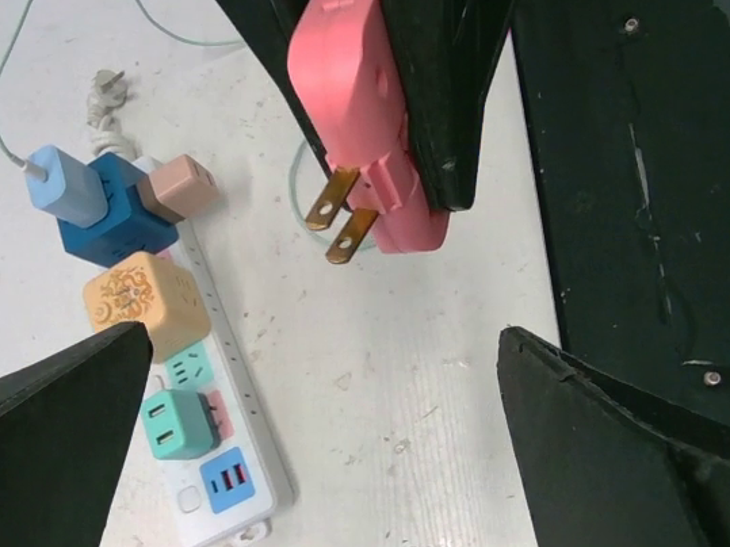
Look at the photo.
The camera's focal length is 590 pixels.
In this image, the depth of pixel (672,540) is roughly 7.0 cm.
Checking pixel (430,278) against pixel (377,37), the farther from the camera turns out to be pixel (430,278).
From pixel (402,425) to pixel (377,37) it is 31.7 cm.
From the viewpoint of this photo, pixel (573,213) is 39.3 cm away.
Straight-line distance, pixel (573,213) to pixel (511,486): 18.0 cm.
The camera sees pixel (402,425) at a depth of 39.4 cm.
